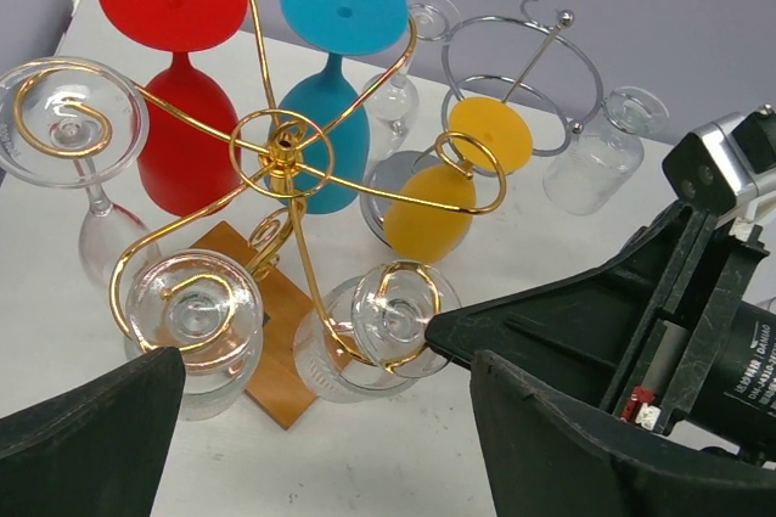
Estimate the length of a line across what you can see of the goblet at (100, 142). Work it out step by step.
Actual span ≈ 5.6 cm
Edge pixels: (48, 185), (145, 107)
Span in the image = √((145 - 48)² + (185 - 107)²) = 124 px
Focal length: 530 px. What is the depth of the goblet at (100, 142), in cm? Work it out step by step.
Depth = focal length · actual span / span in the image = 530 · 5.6 / 124 = 23.9 cm
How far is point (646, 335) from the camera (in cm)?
20.8
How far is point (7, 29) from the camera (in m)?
0.569
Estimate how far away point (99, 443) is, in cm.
9.9
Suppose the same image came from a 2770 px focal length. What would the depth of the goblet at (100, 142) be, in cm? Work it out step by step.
Depth = focal length · actual span / span in the image = 2770 · 5.6 / 124 = 125.1 cm
